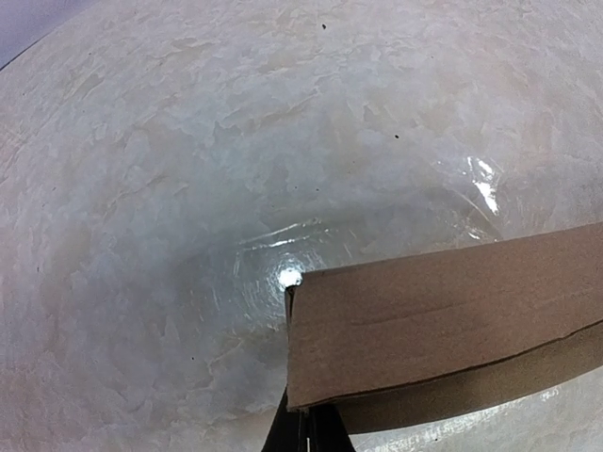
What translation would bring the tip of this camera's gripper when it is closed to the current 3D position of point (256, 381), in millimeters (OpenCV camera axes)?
(-28, 42, 88)

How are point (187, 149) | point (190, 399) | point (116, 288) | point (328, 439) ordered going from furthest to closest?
point (187, 149)
point (116, 288)
point (190, 399)
point (328, 439)

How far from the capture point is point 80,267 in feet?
0.71

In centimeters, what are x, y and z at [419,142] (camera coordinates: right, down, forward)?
(8.0, -5.7, 21.3)

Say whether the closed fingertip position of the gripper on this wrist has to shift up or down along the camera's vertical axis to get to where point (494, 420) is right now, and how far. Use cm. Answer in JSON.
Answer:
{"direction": "down", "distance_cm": 6.8}

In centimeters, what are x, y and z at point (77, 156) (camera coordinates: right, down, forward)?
(-20.2, -6.3, 24.8)

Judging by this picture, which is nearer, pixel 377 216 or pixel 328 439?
pixel 328 439

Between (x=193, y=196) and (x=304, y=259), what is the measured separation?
0.292ft

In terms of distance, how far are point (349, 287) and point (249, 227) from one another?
12.3 cm

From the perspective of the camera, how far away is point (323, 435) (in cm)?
6.3

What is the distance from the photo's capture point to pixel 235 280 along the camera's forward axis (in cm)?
20.1

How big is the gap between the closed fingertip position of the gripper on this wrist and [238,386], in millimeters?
107

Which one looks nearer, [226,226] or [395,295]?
[395,295]

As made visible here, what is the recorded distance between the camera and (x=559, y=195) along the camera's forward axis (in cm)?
19.0

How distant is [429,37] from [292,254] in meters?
0.22

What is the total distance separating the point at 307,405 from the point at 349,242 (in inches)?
5.27

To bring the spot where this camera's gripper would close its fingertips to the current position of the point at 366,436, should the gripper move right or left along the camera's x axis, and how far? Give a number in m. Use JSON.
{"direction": "right", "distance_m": 0.036}

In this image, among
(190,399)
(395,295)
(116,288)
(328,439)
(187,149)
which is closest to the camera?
(328,439)

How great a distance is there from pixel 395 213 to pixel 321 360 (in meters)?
0.14

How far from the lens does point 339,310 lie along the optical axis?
0.297ft

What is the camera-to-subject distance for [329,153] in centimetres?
21.8

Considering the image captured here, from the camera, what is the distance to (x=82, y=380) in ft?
0.63

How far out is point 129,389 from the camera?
188 mm

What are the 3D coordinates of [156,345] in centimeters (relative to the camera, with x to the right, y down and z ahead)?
(-9.5, 7.8, 19.5)

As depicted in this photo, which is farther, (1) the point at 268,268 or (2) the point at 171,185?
(2) the point at 171,185

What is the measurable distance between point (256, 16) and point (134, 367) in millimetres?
311

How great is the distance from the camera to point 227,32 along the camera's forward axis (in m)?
0.27
